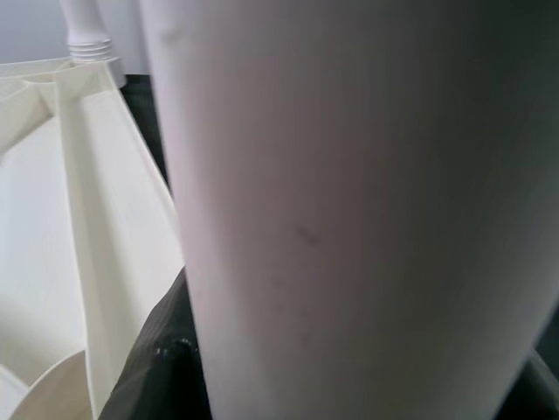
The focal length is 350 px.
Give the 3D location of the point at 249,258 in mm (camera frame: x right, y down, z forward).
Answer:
(-5, 9, 60)

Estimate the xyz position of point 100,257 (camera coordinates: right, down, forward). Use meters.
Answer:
(-0.092, 0.027, 0.181)

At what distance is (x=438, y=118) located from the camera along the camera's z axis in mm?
49

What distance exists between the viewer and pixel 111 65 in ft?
1.294

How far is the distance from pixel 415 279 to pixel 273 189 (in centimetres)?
2.7

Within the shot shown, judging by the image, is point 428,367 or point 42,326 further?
point 42,326

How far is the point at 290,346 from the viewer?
2.44 inches

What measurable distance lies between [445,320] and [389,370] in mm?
13

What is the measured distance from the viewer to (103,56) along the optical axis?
1.294 feet

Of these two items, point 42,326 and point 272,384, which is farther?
point 42,326

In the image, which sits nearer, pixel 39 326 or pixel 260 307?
pixel 260 307

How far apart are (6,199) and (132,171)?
8.0cm

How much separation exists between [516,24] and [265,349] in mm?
61

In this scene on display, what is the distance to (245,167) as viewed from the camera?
0.054 meters

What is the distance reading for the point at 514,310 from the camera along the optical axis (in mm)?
63

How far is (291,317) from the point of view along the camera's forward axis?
0.060 m

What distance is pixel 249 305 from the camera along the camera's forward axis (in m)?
0.062

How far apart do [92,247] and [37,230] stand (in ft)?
0.145

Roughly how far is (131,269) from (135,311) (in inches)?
1.13

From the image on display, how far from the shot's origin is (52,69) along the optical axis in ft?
1.378

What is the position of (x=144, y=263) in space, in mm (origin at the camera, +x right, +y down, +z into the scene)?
(-69, 30, 180)
